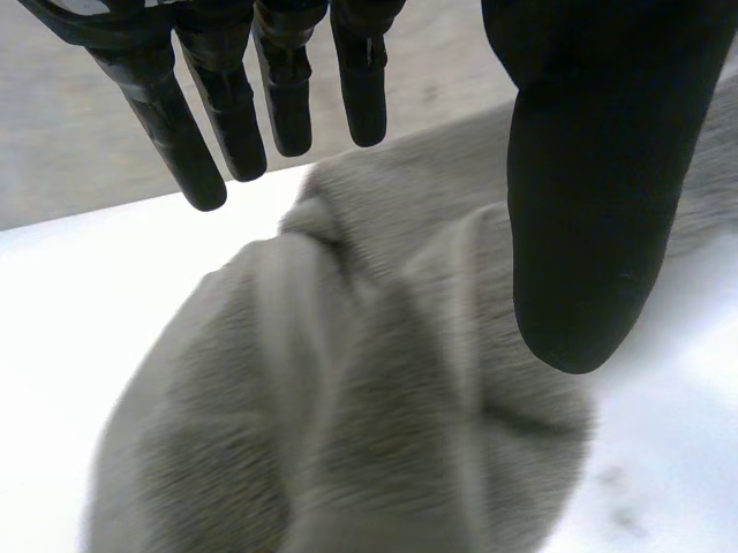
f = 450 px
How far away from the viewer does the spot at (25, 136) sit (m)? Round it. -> The depth is 0.61 m.
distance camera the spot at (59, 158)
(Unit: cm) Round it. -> About 63 cm from the camera.
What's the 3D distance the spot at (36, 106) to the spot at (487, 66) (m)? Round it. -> approx 0.68 m
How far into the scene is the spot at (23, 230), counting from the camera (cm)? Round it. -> Roughly 62 cm.
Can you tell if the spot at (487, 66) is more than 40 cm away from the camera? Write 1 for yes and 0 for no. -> 1
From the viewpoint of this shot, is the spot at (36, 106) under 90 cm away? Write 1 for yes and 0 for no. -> 1
